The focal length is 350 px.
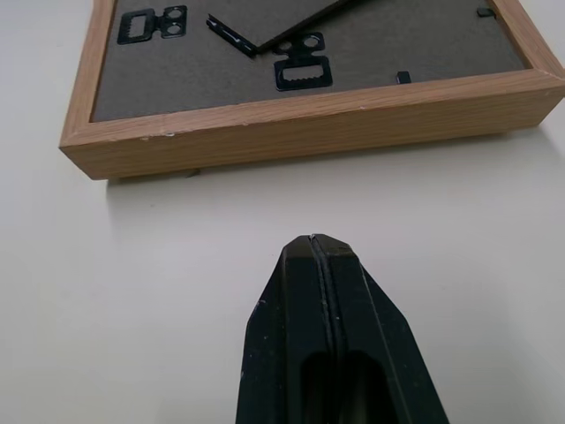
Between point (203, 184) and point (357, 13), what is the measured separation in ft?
0.32

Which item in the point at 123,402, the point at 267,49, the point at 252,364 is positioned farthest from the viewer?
the point at 267,49

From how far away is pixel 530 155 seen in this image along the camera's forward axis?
13.3 cm

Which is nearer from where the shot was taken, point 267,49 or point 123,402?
point 123,402

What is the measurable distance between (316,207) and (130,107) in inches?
3.14

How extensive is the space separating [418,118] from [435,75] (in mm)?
19

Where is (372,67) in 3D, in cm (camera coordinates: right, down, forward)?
(3.6, -5.5, 13.2)

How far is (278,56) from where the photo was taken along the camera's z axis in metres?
0.14

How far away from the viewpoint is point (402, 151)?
0.14 metres

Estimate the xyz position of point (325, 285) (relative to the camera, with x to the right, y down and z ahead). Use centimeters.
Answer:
(0.9, 1.5, 7.0)

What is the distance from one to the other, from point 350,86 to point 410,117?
0.081 ft

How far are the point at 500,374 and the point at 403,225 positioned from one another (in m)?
0.05

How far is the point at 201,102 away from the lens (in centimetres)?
13.0

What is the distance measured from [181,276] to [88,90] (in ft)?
0.27

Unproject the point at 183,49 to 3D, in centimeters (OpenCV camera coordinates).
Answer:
(-4.0, -6.9, 14.6)

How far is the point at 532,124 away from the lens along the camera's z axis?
130mm

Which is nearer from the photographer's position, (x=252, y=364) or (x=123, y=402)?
(x=252, y=364)

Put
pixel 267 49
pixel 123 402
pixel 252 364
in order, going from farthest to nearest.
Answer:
1. pixel 267 49
2. pixel 123 402
3. pixel 252 364

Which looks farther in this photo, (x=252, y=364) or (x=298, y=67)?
(x=298, y=67)

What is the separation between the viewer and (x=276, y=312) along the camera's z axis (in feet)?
0.22

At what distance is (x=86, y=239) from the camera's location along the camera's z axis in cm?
12.9

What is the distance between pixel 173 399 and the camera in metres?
0.10

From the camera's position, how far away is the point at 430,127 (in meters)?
0.13
